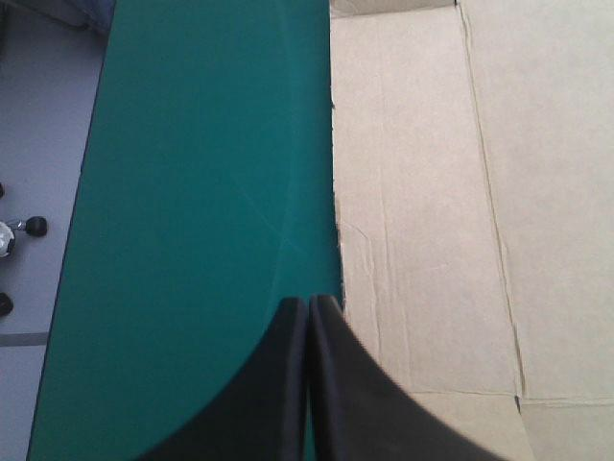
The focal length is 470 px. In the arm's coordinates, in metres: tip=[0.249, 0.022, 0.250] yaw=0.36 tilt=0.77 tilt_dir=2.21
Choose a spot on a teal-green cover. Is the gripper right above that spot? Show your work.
Teal-green cover: pixel (212, 192)
Spot straight below the gripper: (387, 363)
Offset right in the image ≈ -0.118 m
Offset up in the image ≈ 0.126 m
Image right, in the arm's axes = (cos(yaw), sin(yaw)) = (cos(0.36), sin(0.36)) = (0.936, 0.352)
Image up, in the arm's axes = (-sin(yaw), cos(yaw)) = (-0.352, 0.936)
Move = offset right · image right + offset up · image up = -0.118 · (0.936, 0.352) + 0.126 · (-0.352, 0.936) = (-0.155, 0.076) m
New position = tip + move = (0.249, 0.022) + (-0.155, 0.076) = (0.094, 0.098) m
Distance to move = √((-0.155)² + 0.076²) = 0.173 m
Lined up (within 0.02 m)? 0.173 ≥ 0.02, so no
